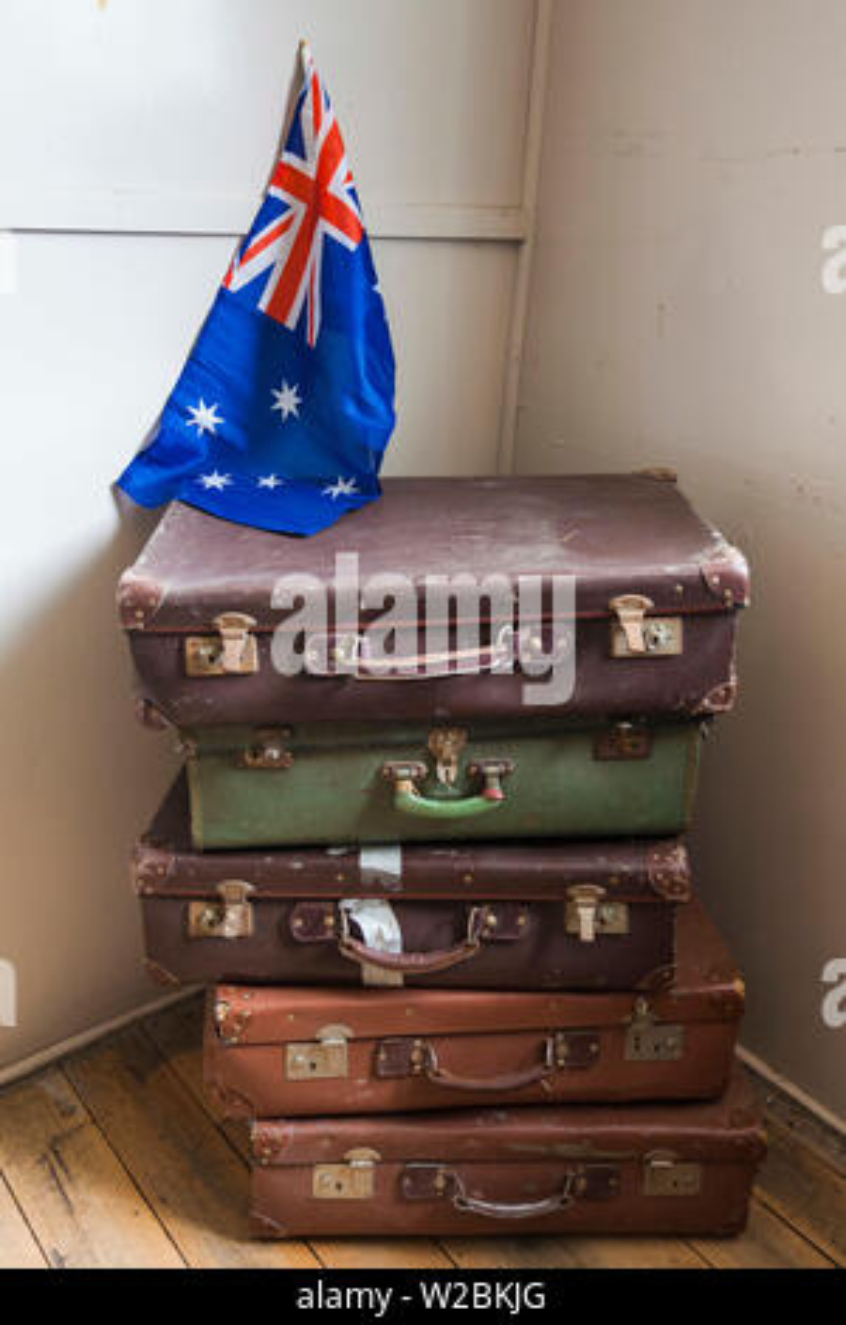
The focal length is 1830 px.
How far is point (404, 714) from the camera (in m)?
1.921
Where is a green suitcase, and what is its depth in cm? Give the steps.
Position in the image: (438, 782)
Endpoints: (190, 787), (692, 776)
Apparent span = √((692 - 190)² + (787 - 776)²) = 502 px
Real span ≈ 54.2 cm
Depth = focal length × real span / apparent span = 1830 × 54.2 / 502 = 197.6 cm
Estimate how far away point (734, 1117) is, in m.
2.072
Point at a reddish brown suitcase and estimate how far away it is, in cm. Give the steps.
Position in the image: (430, 539)
Endpoints: (125, 624), (745, 584)
Apparent span = √((745 - 125)² + (624 - 584)²) = 621 px
Real span ≈ 65.2 cm
Depth = focal length × real span / apparent span = 1830 × 65.2 / 621 = 192.1 cm
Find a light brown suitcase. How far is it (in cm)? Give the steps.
Position in the image: (475, 1044)
Endpoints: (204, 1061), (740, 1016)
Apparent span = √((740 - 204)² + (1061 - 1016)²) = 538 px
Real span ≈ 60.2 cm
Depth = focal length × real span / apparent span = 1830 × 60.2 / 538 = 204.8 cm
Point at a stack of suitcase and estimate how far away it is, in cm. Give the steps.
Position in the image: (452, 861)
Endpoints: (390, 483), (520, 1227)
Apparent span = √((520 - 390)² + (1227 - 483)²) = 755 px
Real span ≈ 82.9 cm
Depth = focal length × real span / apparent span = 1830 × 82.9 / 755 = 200.9 cm
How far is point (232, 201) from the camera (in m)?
2.171
